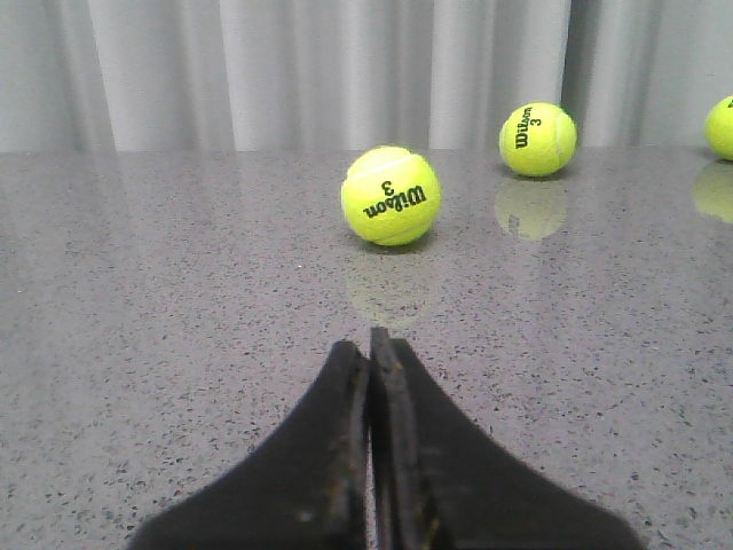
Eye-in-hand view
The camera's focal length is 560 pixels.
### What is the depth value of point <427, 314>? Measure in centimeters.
30.1

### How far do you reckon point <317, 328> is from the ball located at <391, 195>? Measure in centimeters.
10.4

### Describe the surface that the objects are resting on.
A shiny, speckled grey countertop

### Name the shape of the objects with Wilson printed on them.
Round, like a sphere

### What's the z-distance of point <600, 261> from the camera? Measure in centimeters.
35.8

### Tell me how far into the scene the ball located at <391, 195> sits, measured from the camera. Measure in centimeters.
35.1

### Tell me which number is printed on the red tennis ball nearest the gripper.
That ball is yellow-green, not red; it shows a 3

